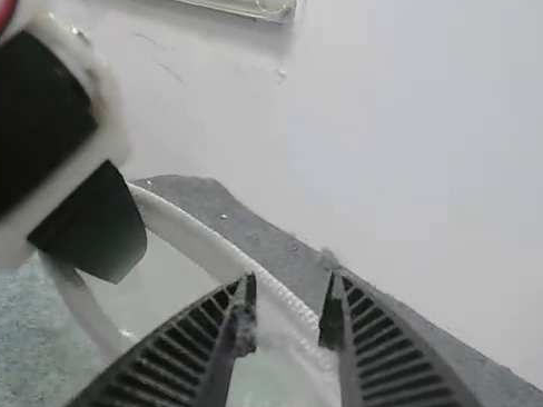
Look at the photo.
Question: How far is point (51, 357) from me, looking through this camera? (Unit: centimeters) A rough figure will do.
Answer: Depth: 34 centimeters.

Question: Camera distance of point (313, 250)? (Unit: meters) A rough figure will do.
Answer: 0.55 meters from the camera.

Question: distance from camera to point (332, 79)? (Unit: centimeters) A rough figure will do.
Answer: The depth is 51 centimeters.

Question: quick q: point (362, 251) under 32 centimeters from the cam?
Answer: No.

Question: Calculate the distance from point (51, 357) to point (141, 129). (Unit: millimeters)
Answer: The distance is about 467 millimeters.

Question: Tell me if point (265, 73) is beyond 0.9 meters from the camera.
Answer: No.

